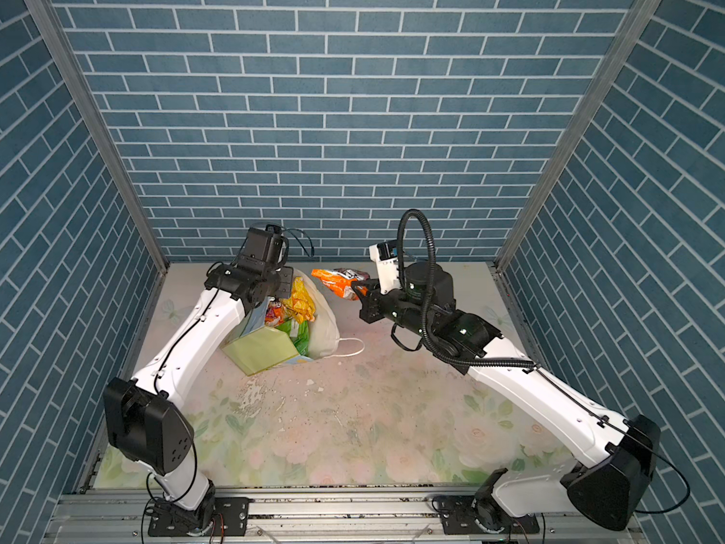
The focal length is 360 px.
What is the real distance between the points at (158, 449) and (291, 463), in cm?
45.2
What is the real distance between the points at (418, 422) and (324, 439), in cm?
23.8
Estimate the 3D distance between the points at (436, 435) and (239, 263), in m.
0.631
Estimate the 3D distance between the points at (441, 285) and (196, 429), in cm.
69.2
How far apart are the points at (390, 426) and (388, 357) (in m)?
0.196
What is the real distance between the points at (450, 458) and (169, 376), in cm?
68.7
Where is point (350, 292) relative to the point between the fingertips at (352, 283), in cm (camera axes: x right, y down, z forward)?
-0.4, 1.7, 0.3
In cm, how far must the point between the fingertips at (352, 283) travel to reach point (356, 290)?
1.9
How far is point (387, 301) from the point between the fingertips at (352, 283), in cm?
11.7
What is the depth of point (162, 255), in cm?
125.5
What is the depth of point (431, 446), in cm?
85.3
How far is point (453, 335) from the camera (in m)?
0.528
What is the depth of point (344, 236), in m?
1.197
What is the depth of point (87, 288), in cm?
87.1
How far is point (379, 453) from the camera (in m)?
0.841
